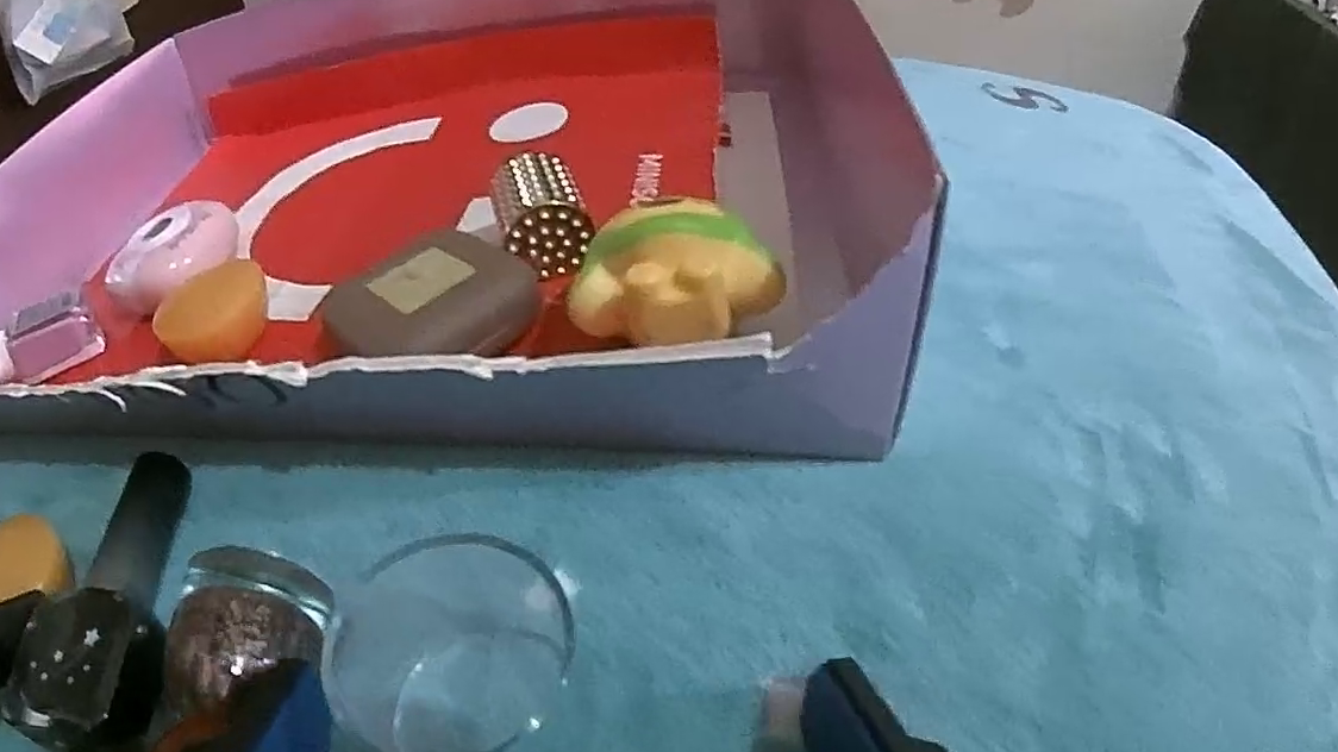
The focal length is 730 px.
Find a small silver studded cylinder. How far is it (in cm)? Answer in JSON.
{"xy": [536, 199], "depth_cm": 18.2}
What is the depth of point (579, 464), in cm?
15.8
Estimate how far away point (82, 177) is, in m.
0.257
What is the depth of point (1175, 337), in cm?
15.6
